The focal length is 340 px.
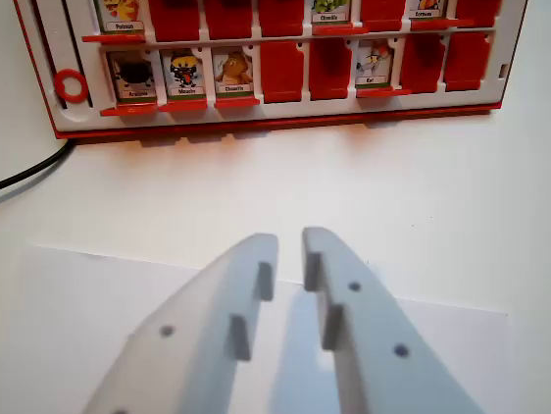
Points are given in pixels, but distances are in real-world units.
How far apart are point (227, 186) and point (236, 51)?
0.284 ft

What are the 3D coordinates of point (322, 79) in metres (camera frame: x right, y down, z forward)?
(0.030, -0.083, 0.223)

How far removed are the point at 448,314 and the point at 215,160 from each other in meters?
0.176

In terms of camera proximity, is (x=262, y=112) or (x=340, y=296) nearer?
(x=340, y=296)

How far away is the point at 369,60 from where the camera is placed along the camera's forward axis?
0.225 meters

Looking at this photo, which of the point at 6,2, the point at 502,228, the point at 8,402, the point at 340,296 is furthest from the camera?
the point at 6,2

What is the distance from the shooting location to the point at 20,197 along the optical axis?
215 mm

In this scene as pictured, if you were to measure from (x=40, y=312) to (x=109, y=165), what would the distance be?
0.323 feet

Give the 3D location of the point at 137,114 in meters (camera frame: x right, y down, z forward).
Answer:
(-0.085, -0.057, 0.207)

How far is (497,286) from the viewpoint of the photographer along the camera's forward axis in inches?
8.48

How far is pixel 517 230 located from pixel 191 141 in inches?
8.88

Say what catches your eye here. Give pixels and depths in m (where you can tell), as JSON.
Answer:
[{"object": "white sheet", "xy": [85, 304], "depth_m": 0.197}, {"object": "black cable", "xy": [6, 181]}, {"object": "red ring", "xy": [72, 85]}]

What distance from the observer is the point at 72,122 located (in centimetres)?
21.4

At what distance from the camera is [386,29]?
21.4cm

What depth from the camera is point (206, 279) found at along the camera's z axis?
0.080m

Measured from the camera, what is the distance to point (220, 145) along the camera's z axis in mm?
237

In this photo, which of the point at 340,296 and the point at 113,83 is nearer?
the point at 340,296

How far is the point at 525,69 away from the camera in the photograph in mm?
271
